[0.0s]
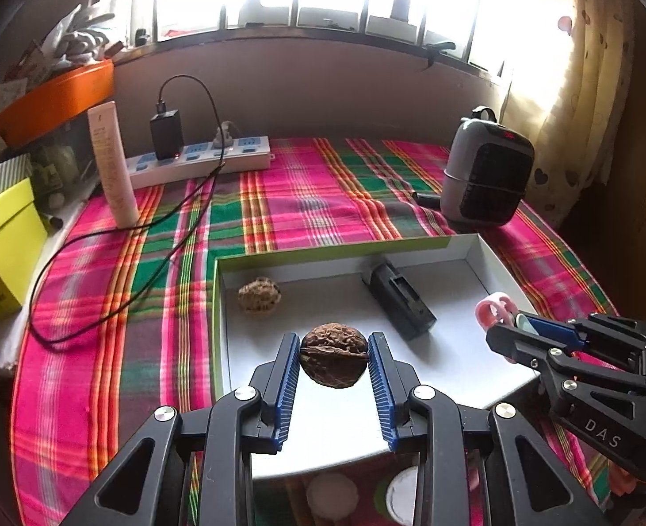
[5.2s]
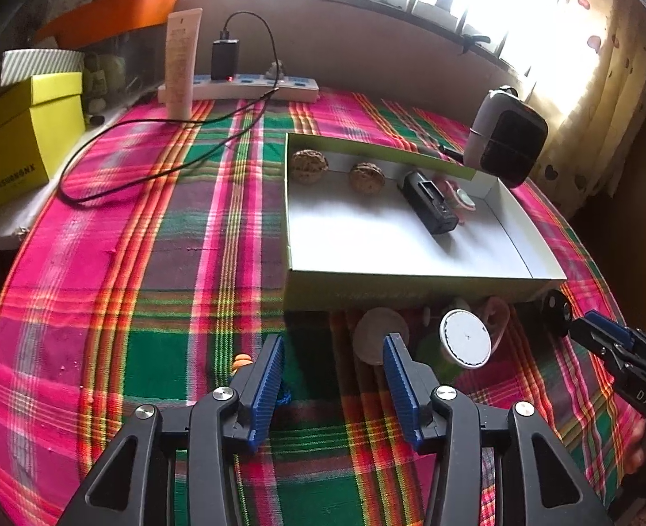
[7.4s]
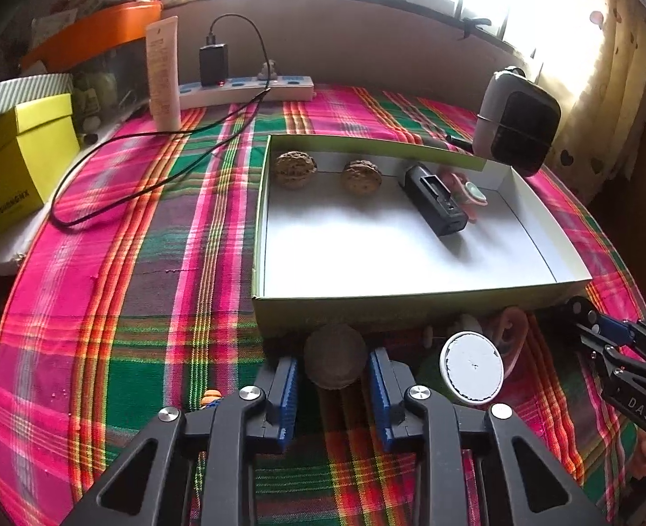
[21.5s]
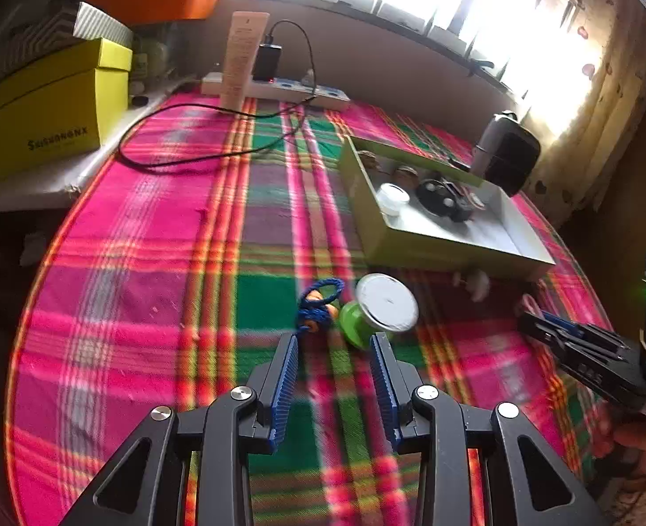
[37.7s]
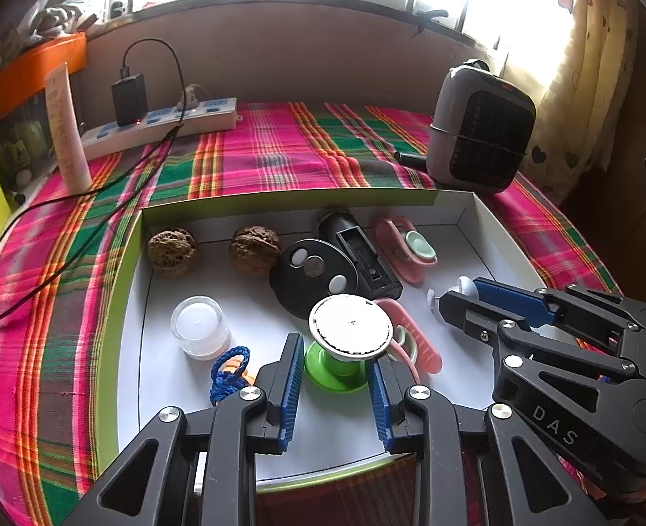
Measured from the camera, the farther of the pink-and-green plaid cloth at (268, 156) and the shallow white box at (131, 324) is the pink-and-green plaid cloth.
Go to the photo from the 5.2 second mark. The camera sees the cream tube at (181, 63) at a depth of 21.5 centimeters.
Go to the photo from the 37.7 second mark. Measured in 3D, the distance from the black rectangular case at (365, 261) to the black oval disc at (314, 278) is 3.0 centimeters.
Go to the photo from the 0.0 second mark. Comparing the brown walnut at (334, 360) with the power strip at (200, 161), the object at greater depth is the power strip.
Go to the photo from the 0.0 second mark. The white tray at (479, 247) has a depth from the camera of 23.8 centimeters.
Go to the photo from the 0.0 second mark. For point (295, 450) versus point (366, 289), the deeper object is point (366, 289).
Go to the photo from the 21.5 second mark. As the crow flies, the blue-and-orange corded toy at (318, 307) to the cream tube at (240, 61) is 31.5 centimeters.
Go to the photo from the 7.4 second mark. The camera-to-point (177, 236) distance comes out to 16.4 centimeters.
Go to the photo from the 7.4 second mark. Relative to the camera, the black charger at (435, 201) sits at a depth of 18.3 centimeters.
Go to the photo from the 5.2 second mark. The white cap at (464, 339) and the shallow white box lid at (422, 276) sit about 4.0 centimeters from each other.
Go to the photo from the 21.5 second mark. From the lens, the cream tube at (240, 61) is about 26.2 centimeters away.
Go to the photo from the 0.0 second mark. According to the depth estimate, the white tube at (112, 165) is 20.8 centimeters from the camera.
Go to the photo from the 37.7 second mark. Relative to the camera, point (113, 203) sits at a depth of 19.1 centimeters.
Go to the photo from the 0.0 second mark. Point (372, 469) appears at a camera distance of 12.6 centimeters.
